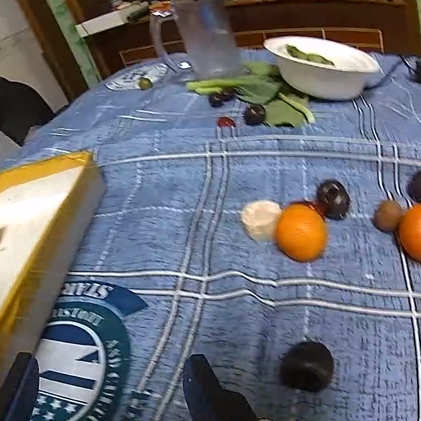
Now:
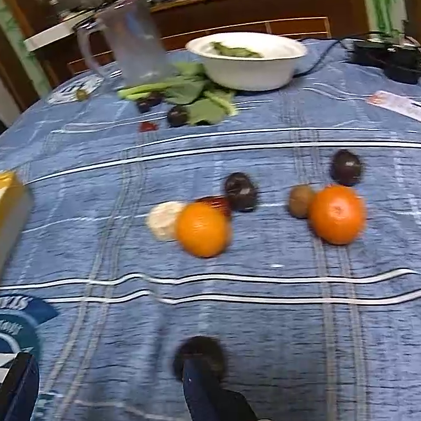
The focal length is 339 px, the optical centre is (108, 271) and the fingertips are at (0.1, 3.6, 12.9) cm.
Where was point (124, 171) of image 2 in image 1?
[207, 164]
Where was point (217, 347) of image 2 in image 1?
[328, 353]
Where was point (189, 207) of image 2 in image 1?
[288, 209]
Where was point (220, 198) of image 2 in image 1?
[312, 203]
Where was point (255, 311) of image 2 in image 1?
[352, 320]
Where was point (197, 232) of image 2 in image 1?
[301, 235]
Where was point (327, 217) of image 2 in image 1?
[419, 234]
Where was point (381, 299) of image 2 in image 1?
out of view
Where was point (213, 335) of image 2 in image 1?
[317, 340]
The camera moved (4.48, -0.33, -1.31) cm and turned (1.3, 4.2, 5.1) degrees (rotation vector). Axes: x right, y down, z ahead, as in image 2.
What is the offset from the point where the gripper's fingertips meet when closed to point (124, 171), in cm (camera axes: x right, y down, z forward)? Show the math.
Match in image 1: (207, 164)
Lens distortion: too large to triangulate
Depth by eye ≈ 31.2 cm
Right of the camera ≈ 1.5 cm
Down from the camera ≈ -9.6 cm
Offset = (right, down, depth) − fingertips = (1.5, -9.6, 31.2) − (0.1, 3.6, 12.9) = (1.4, -13.2, 18.3) cm
Would the fingertips close on that exact spot? no
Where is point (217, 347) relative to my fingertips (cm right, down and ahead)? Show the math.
Match in image 1: (328, 353)
Lens distortion: too large to triangulate
Depth by eye ≈ 15.1 cm
Right of the camera ≈ 5.1 cm
Down from the camera ≈ 3.6 cm
Offset = (right, down, depth) − fingertips = (5.1, 3.6, 15.1) − (0.1, 3.6, 12.9) = (5.0, 0.0, 2.2) cm
Would the fingertips close on that exact spot? no
